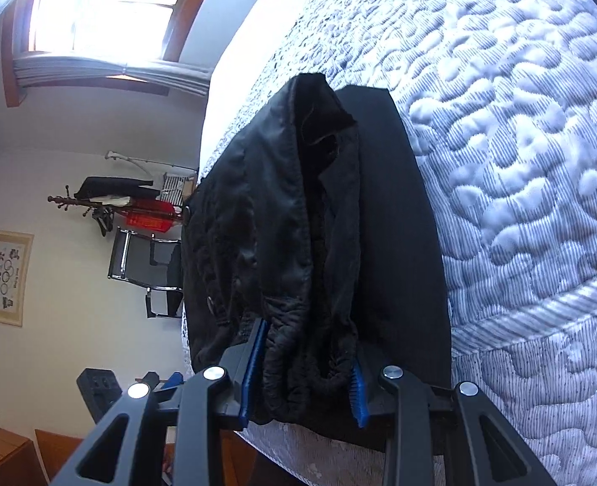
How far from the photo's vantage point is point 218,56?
60.91 inches

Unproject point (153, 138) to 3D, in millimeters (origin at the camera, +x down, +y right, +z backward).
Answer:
(-1093, -1494, -2203)

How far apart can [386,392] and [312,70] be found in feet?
1.113

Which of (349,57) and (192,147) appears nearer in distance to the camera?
(349,57)

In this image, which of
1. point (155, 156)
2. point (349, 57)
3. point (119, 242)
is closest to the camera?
point (349, 57)

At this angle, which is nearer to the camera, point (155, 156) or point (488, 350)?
point (488, 350)

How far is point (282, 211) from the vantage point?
93 mm

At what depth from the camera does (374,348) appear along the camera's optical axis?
87 millimetres

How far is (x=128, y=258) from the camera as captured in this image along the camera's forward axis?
5.112ft

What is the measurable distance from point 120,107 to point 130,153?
24.05 inches

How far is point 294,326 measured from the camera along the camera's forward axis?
0.089m

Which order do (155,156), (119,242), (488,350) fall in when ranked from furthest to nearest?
(155,156) → (119,242) → (488,350)

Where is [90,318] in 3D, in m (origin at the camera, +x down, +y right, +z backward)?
(0.648, -1.914, -1.726)

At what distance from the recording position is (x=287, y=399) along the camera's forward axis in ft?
0.287

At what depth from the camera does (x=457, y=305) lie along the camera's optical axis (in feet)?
0.375

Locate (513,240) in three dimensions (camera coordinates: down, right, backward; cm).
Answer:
(-0.3, 9.9, -8.8)

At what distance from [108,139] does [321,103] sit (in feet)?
9.677

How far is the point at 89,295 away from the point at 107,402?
227.8 cm

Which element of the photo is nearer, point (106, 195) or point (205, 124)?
point (205, 124)

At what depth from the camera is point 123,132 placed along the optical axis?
200.7 centimetres

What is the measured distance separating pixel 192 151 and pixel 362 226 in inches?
112.62

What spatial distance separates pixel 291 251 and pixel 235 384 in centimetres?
5.0

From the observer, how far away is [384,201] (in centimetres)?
10.8
